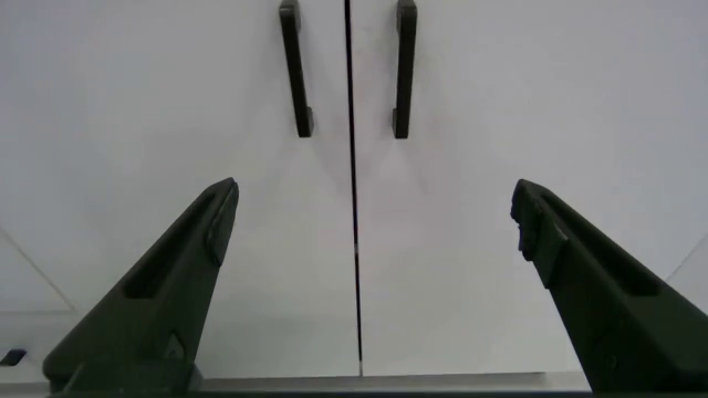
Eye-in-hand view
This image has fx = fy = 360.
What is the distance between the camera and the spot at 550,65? From the lens, the spot at 550,65 is about 10.3 in away.
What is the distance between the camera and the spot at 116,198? From the lens, the spot at 116,198 is about 14.7 in away.
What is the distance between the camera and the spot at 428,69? From the lens, the spot at 428,69 is about 10.6 in away.
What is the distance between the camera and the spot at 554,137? From the lens, the spot at 554,137 is about 11.7 in away.
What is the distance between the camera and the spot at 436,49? From the lens, the spot at 436,49 is about 10.2 in away.
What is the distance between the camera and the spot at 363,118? From the lens, the spot at 363,118 is about 11.6 in away.
